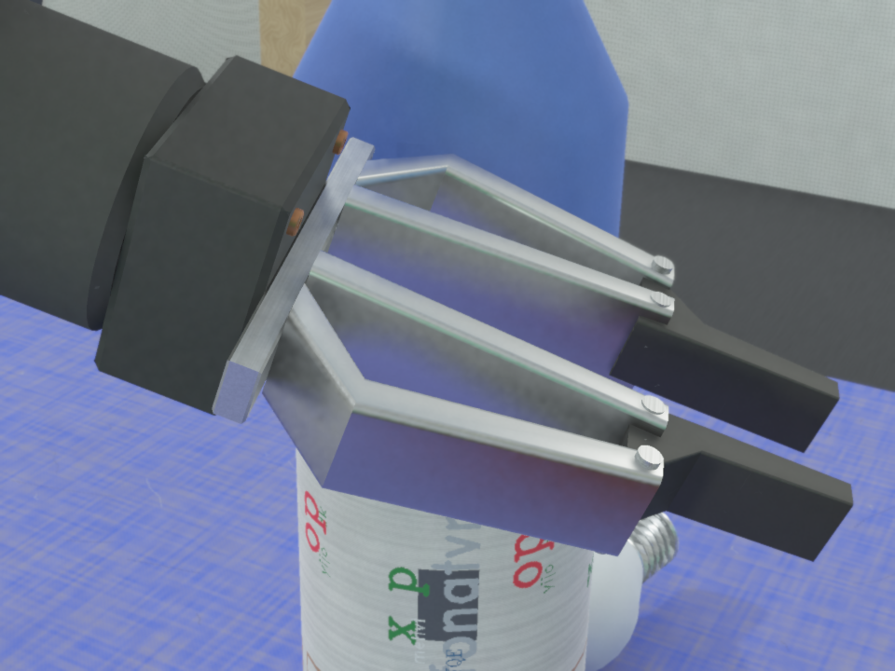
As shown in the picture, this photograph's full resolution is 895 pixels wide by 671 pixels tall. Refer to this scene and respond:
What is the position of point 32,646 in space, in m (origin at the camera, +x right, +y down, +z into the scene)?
(-0.155, 0.116, 0.511)

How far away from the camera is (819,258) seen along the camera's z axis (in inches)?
104.20

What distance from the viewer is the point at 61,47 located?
0.241 metres

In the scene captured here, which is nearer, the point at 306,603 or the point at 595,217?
the point at 595,217

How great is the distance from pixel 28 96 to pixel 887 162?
2.855 meters

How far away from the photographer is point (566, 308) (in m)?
0.274

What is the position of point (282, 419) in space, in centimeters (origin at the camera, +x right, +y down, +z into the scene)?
(-2.9, 1.5, 23.6)

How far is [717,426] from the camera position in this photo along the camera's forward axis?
26.58 inches

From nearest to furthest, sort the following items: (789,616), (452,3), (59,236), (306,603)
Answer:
(59,236)
(452,3)
(306,603)
(789,616)

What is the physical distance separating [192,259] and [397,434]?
0.049 metres

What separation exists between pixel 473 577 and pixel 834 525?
5.27 inches

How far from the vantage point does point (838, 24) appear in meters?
2.834

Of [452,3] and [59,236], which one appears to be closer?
[59,236]

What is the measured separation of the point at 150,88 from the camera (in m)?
0.241

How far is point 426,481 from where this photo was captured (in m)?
0.227

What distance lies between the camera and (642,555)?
515 millimetres

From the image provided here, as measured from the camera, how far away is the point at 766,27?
2911 mm

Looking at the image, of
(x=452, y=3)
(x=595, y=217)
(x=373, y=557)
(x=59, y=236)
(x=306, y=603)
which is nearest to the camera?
(x=59, y=236)

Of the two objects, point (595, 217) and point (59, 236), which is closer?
point (59, 236)

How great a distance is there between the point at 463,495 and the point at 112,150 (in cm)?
8.4

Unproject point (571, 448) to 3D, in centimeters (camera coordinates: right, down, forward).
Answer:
(2.1, 1.9, 22.8)

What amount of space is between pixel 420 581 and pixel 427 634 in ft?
0.056

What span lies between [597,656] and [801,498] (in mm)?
246
